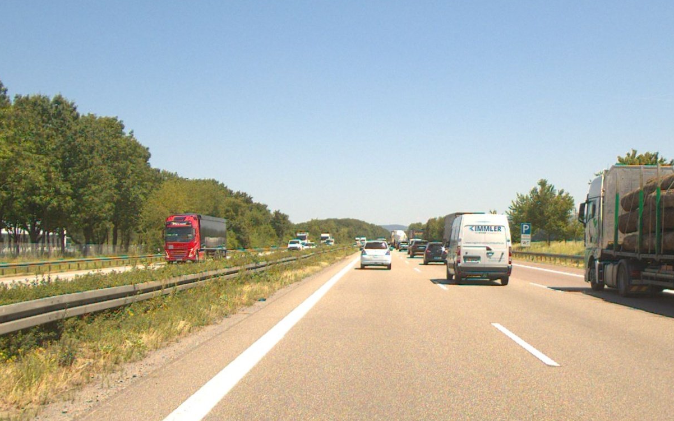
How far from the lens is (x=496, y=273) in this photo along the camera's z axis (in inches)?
1226

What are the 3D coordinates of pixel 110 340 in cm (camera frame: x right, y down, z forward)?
(-317, 175, 1294)

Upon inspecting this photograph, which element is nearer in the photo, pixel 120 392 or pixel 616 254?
pixel 120 392

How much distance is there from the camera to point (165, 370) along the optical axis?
1075 cm

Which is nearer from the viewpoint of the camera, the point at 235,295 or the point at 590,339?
the point at 590,339

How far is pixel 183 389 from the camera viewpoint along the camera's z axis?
30.5 feet

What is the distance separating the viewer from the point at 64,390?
9678 millimetres

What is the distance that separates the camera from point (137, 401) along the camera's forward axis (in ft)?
28.5

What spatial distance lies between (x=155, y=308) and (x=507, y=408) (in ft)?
33.1

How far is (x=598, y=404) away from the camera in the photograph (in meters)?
8.53

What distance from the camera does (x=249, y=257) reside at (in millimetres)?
30613

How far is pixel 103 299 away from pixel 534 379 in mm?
6980

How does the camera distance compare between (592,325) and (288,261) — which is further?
(288,261)

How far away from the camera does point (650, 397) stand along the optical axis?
896 cm

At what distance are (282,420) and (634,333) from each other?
9.59 m

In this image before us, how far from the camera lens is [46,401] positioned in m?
9.07

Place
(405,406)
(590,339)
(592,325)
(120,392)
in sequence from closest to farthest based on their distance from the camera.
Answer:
(405,406), (120,392), (590,339), (592,325)

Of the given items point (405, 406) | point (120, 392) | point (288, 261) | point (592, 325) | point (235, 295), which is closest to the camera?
point (405, 406)

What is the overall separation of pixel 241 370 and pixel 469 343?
4101mm

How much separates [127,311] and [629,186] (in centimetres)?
1782

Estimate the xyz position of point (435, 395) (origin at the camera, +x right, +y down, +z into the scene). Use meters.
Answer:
(0.99, 1.78, 9.05)

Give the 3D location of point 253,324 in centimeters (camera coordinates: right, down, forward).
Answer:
(-151, 199, 1664)

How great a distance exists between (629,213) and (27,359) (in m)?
21.1
